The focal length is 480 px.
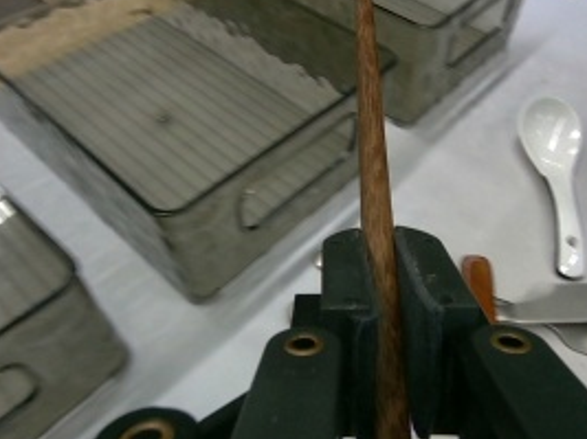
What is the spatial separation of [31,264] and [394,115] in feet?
0.783

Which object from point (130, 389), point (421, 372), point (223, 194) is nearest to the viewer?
point (421, 372)

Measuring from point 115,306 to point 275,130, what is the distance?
0.152 m

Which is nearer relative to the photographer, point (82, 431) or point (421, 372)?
point (421, 372)

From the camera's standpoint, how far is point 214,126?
13.01 inches

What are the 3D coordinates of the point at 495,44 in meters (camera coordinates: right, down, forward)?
(0.158, -0.137, 0.363)

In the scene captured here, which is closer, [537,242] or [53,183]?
[537,242]

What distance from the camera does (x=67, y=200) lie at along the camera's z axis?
293 mm

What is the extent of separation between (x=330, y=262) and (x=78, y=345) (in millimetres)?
141

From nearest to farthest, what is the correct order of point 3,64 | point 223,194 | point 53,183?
point 223,194 < point 53,183 < point 3,64

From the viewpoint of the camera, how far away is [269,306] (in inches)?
9.78

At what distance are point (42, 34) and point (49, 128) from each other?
0.177 meters

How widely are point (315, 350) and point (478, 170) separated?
0.269m

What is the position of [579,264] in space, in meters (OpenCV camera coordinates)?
(0.161, 0.025, 0.253)

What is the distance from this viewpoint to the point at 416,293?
8.0 cm

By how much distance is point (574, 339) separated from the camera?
0.751ft

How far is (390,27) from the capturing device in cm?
28.4

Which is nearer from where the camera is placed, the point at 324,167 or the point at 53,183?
the point at 324,167

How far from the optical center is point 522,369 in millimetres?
60

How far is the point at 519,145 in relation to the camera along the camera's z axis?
0.318 m

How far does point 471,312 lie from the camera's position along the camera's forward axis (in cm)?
7.3

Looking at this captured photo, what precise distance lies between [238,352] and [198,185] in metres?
0.111

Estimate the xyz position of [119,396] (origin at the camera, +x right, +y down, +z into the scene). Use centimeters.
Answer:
(-7.9, 8.1, 22.2)
